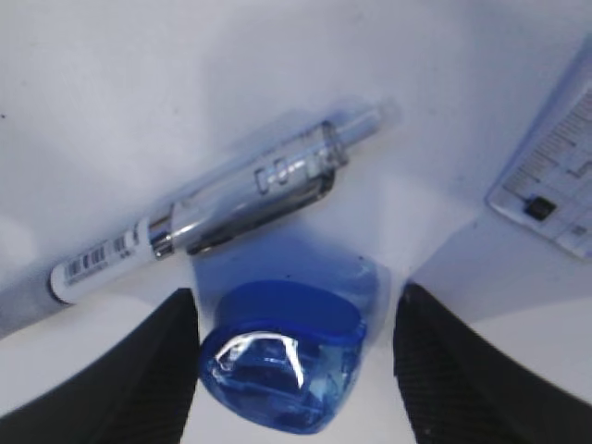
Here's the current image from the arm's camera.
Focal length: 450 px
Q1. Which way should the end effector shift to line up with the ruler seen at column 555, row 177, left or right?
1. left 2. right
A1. 2. right

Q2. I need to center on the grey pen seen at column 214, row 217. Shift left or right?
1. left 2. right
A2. 1. left

